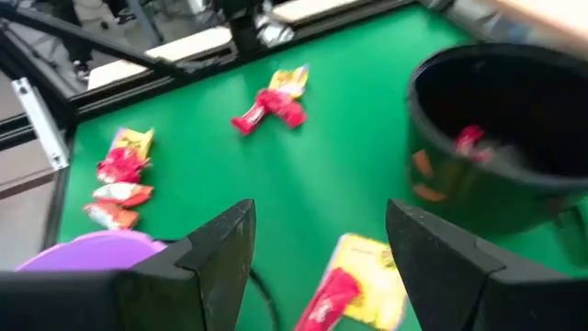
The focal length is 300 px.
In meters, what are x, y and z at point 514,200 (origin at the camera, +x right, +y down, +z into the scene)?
(0.169, 0.029, 0.225)

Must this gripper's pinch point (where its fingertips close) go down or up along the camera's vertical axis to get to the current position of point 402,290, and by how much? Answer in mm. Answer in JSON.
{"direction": "down", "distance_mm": 104}

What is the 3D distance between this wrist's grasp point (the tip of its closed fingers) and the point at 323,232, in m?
0.244

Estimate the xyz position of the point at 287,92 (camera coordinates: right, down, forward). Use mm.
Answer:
(-9, -114, 477)

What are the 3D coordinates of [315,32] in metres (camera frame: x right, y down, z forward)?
(0.045, -0.259, 0.588)

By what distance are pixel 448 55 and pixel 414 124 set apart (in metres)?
0.105

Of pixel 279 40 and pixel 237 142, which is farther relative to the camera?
pixel 279 40

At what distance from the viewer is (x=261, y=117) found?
466mm

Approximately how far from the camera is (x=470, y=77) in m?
0.321

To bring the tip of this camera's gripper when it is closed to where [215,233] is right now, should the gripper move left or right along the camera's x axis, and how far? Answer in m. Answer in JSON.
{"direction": "left", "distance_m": 0.030}

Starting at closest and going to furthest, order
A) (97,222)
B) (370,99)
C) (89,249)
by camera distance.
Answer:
(89,249) → (97,222) → (370,99)

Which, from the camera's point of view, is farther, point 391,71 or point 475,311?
point 391,71

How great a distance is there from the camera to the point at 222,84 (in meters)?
0.554

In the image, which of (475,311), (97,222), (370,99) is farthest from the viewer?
(370,99)

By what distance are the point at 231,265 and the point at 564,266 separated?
1.155ft

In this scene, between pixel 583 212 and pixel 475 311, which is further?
pixel 583 212

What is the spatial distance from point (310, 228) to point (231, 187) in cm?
12.7

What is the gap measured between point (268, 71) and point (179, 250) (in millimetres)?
525

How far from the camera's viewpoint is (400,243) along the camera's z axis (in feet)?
0.306

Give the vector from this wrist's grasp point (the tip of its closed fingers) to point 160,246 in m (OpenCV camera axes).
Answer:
(-0.107, 0.042, 0.107)

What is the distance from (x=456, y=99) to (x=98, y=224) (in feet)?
1.569

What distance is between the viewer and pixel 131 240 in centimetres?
23.0

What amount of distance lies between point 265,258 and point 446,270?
0.286 metres

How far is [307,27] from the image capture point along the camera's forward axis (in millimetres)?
609

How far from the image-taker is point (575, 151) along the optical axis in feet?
0.945

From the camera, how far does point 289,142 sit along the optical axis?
0.438 meters

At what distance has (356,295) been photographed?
0.931 feet
